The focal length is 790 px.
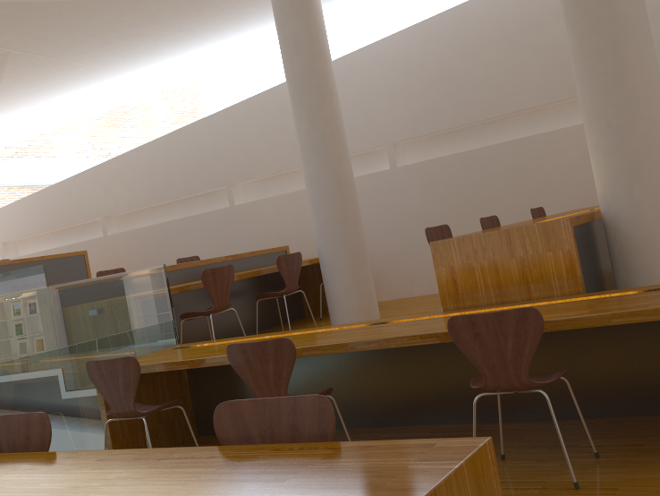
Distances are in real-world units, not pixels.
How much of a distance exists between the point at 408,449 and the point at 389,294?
6897mm

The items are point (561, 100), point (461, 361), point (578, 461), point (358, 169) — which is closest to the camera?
point (578, 461)

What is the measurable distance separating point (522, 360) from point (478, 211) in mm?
5022

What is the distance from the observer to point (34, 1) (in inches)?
286

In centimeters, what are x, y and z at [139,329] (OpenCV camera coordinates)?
(-121, 51, 505)

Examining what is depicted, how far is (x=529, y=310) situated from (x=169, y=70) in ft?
25.6

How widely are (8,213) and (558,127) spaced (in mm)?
8030

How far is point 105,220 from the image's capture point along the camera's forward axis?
1065 centimetres

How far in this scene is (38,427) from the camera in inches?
104

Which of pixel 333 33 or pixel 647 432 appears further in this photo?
pixel 333 33

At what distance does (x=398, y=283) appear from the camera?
8.52 meters

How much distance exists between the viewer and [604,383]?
3.88 m

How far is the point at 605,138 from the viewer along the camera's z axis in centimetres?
423

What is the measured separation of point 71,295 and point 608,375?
3.69m

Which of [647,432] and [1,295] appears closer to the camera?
[647,432]

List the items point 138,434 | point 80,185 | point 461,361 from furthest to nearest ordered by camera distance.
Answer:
point 80,185
point 138,434
point 461,361

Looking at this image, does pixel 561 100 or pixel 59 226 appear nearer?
pixel 561 100

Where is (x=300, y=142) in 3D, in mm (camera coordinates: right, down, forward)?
(-257, -902, 6775)

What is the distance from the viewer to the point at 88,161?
10870 mm

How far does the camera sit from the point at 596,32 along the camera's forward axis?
165 inches

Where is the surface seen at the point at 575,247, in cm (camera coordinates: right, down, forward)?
(121, 0, 395)

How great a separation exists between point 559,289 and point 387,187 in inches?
181

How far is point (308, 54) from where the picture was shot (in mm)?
6658
